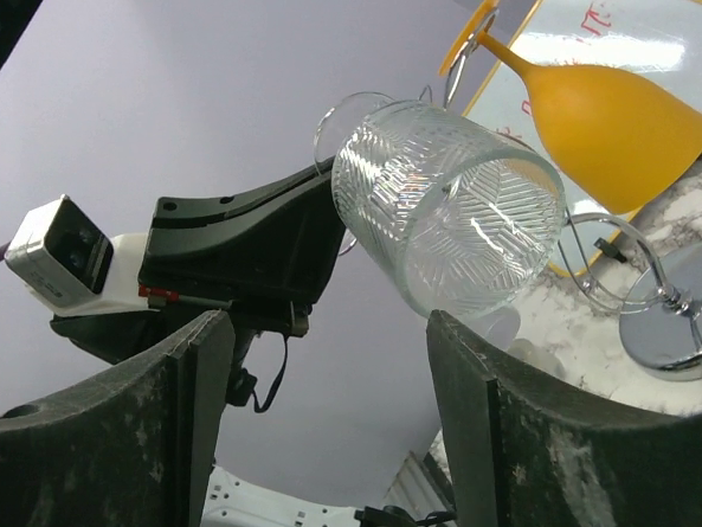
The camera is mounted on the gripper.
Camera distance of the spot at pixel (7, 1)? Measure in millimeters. 2145 millimeters.
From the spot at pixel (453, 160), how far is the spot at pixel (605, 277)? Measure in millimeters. 552 millimeters.
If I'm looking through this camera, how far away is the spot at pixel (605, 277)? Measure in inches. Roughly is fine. 24 inches.
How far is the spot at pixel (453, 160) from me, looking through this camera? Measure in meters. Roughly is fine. 0.14 meters.
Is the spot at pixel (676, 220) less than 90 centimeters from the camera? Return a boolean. True
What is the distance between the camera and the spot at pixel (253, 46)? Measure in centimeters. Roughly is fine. 78 centimeters.
